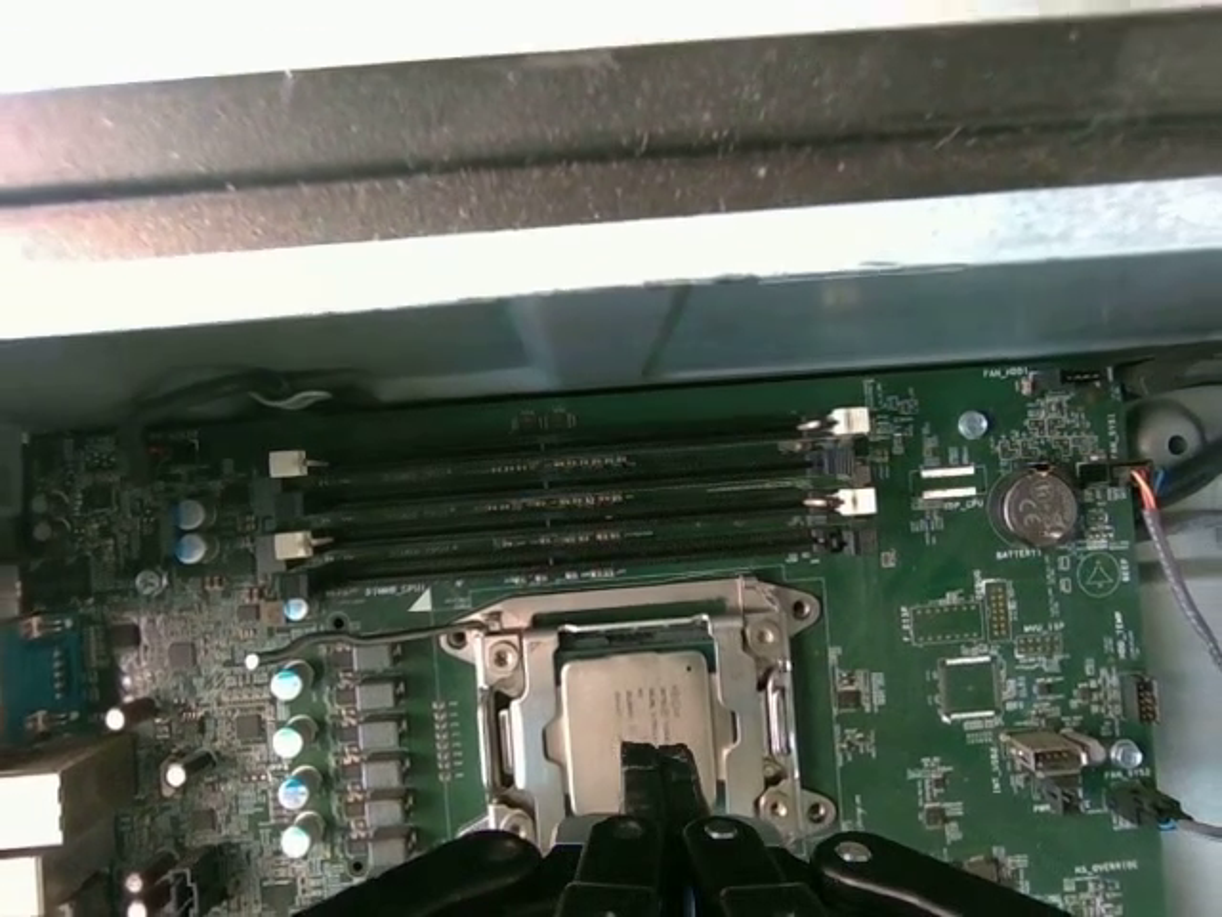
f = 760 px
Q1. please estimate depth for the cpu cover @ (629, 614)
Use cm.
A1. 20.4 cm

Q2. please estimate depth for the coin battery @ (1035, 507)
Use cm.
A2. 20.3 cm

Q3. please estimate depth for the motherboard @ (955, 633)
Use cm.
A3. 20.8 cm

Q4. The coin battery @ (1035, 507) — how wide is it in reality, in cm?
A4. 2.4 cm

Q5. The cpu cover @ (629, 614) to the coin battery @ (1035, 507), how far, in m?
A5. 0.114 m

